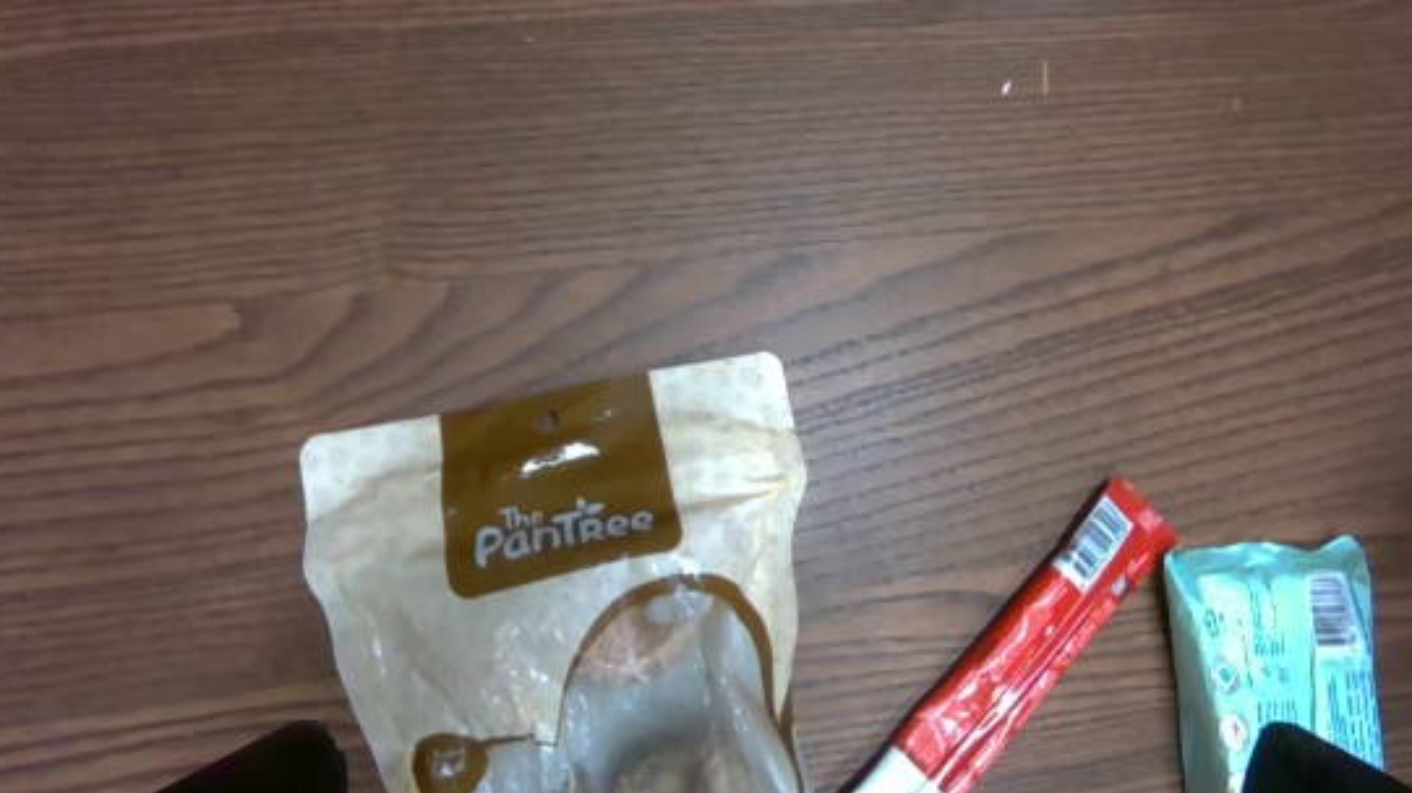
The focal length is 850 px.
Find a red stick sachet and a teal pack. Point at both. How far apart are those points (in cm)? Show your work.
Red stick sachet: at (953, 734), depth ~ 28.6 cm
Teal pack: at (1274, 614), depth ~ 29.7 cm
Gap across the image ~ 12.2 cm
Depth gap = 29.7 - 28.6 = 1.1 cm
Straight-line distance = sqrt(gap across the image**2 + depth gap**2) = sqrt(12.2**2 + 1.1**2) = 12.2 cm
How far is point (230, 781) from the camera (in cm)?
7.6
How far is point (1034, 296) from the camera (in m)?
0.313
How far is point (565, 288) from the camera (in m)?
0.287
